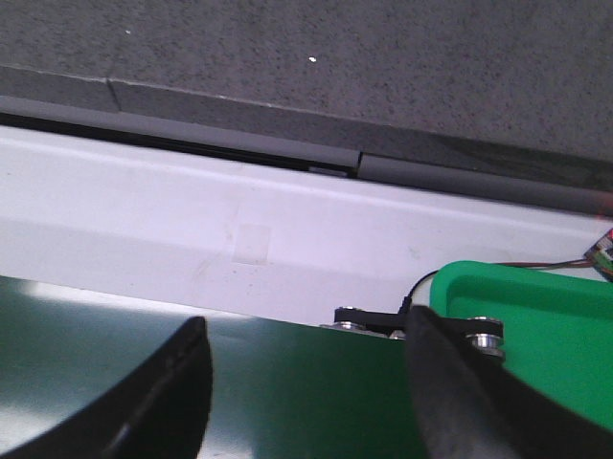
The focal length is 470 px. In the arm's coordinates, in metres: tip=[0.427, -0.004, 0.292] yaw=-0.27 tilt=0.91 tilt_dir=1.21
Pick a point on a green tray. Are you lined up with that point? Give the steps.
Green tray: pixel (556, 316)
Where the gripper would land if it went straight down: (280, 445)
Error right in the image ≈ 0.240 m
Error up in the image ≈ 0.106 m
Image right, in the arm's axes = (cos(yaw), sin(yaw)) = (cos(-0.27), sin(-0.27)) = (0.964, -0.267)
Image up, in the arm's axes = (-sin(yaw), cos(yaw)) = (0.267, 0.964)
Move = error right * image right + error up * image up = 0.240 * (0.964, -0.267) + 0.106 * (0.267, 0.964) = (0.260, 0.038) m
New position = tip + move = (0.427, -0.004) + (0.260, 0.038) = (0.687, 0.034) m
Distance to move = sqrt(0.260^2 + 0.038^2) = 0.263 m
Lined up (within 0.02 m)? 0.263 >= 0.02, so no
